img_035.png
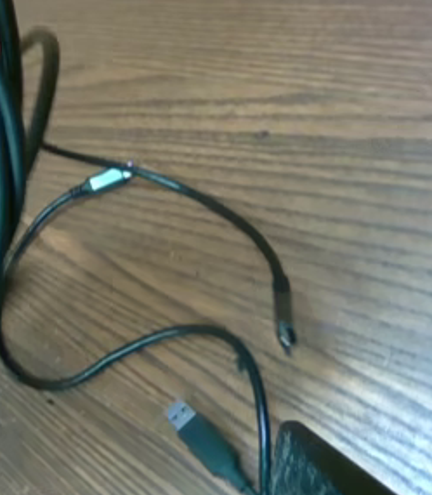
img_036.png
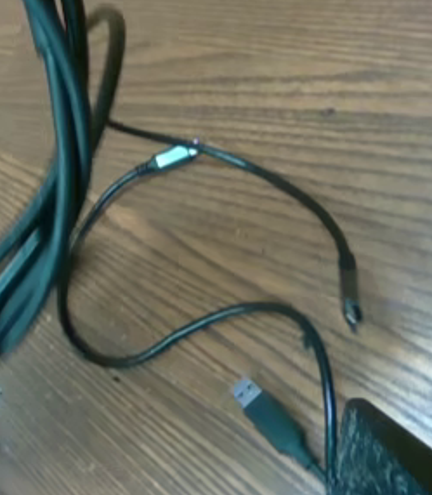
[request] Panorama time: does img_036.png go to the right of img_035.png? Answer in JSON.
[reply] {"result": "no"}
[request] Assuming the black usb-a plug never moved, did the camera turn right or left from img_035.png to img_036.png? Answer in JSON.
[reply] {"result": "left"}
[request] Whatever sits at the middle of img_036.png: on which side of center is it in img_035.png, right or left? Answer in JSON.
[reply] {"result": "left"}
